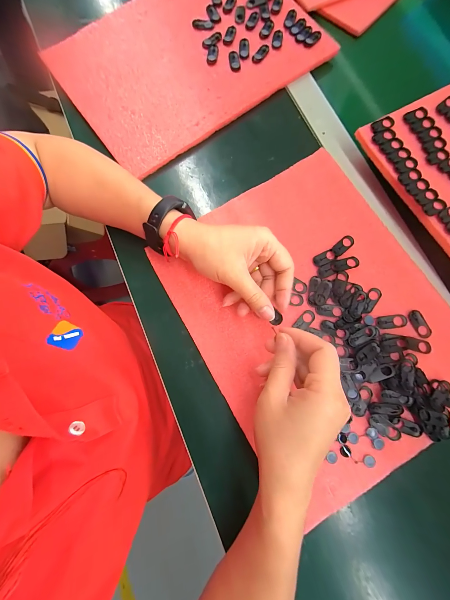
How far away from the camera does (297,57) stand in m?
0.340

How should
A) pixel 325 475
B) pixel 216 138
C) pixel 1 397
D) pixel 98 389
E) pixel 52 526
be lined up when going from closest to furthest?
pixel 1 397, pixel 52 526, pixel 98 389, pixel 325 475, pixel 216 138

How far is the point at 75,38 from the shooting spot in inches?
14.08

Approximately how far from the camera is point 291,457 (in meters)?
0.169

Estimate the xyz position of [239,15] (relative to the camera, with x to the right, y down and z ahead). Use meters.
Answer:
(0.021, -0.413, 0.354)

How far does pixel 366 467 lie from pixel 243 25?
582 millimetres

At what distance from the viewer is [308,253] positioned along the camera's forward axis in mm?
290

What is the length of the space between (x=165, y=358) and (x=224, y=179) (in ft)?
0.782

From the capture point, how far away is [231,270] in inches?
8.59

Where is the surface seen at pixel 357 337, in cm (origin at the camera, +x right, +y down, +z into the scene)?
(14.3, 4.0, 26.4)

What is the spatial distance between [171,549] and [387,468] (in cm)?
39.5

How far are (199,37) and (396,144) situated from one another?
314 millimetres

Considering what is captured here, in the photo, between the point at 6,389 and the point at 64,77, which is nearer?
the point at 6,389

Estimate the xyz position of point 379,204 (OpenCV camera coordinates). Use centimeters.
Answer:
(19.1, -11.8, 30.2)

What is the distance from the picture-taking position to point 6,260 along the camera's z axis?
0.203 metres

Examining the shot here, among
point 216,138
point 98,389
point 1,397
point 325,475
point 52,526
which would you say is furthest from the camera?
point 216,138

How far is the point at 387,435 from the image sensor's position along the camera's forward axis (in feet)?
0.812

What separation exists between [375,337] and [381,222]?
142 millimetres

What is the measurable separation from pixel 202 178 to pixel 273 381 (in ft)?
0.866

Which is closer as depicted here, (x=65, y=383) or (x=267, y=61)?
(x=65, y=383)

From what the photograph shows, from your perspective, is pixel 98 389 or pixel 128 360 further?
pixel 128 360

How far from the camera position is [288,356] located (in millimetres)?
207

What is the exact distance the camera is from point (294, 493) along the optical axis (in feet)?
0.562
